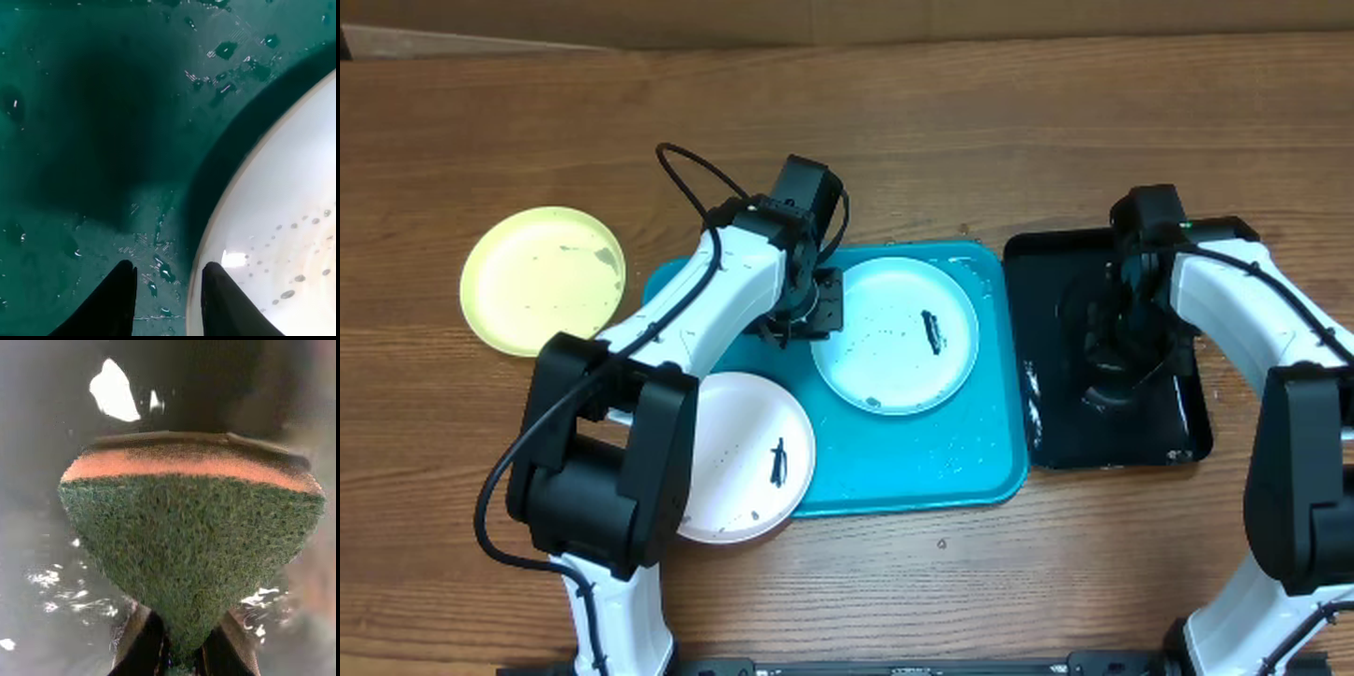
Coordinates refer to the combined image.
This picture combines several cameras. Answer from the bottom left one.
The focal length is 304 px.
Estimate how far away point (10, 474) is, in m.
0.081
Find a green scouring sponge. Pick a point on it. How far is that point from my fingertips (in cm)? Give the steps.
Where the fingertips would meet: pixel (180, 618), depth ≈ 9.5 cm
Green scouring sponge: pixel (189, 535), depth ≈ 6.5 cm
Ahead = object depth - fingertip depth = 6.5 - 9.5 = -3.0 cm
Right of the fingertips ≈ 0.2 cm
Down from the fingertips ≈ -2.9 cm
Straight-line distance = √(ahead² + right² + down²) = √((-3.0)² + 0.2² + (-2.9)²) = 4.2 cm
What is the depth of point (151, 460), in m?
0.068
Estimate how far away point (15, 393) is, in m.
0.072
